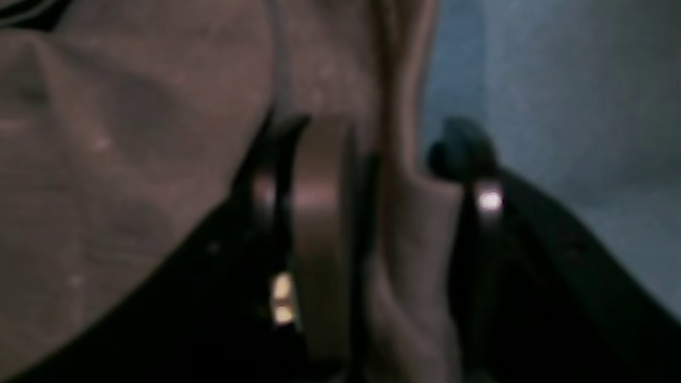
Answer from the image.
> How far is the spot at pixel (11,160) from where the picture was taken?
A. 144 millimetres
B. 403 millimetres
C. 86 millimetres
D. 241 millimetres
A.
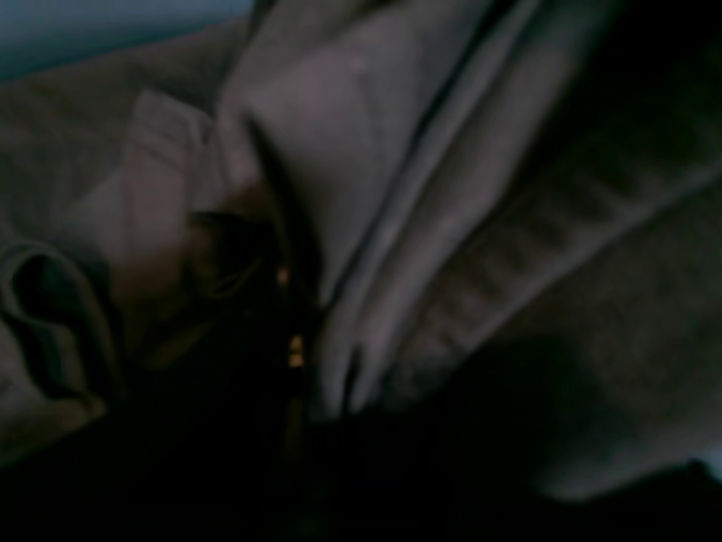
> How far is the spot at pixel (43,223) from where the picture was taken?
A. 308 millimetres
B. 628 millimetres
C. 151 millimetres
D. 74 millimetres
C.
